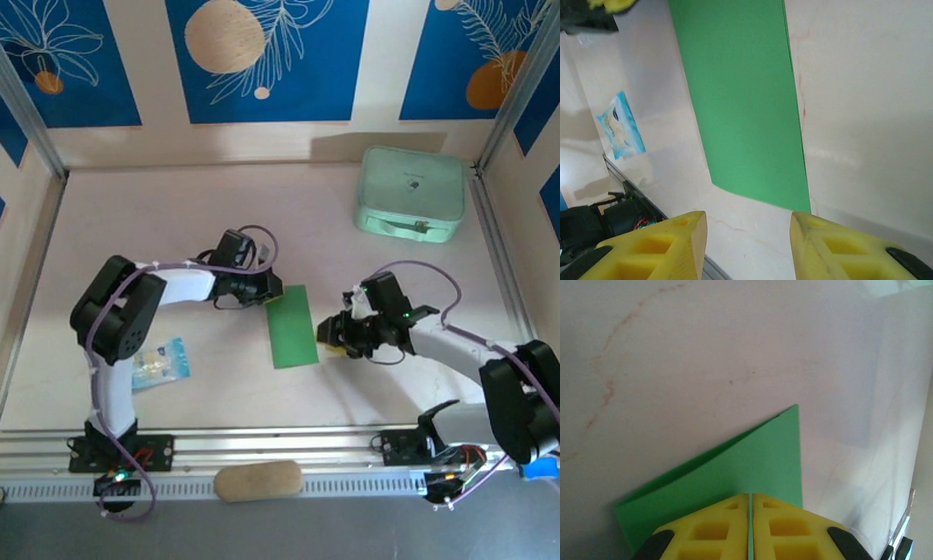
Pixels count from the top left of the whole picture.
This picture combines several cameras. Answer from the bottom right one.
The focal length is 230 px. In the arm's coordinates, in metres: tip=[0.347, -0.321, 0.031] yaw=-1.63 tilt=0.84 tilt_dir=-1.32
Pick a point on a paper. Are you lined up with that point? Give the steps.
Paper: at (735, 473)
Going straight down, the gripper lands at: (731, 495)
Error right in the image ≈ 0.002 m
Error up in the image ≈ 0.009 m
Image right, in the arm's axes = (cos(yaw), sin(yaw)) = (cos(-1.63), sin(-1.63)) = (-0.059, -0.998)
Image up, in the arm's axes = (-sin(yaw), cos(yaw)) = (0.998, -0.059)
Move = error right × image right + error up × image up = 0.002 × (-0.059, -0.998) + 0.009 × (0.998, -0.059) = (0.009, -0.003) m
Target = tip + move = (0.347, -0.321) + (0.009, -0.003) = (0.356, -0.324) m
Length of the move = √(0.009² + (-0.003)²) = 0.009 m
Lined up (within 0.02 m)? 0.009 < 0.02, so yes
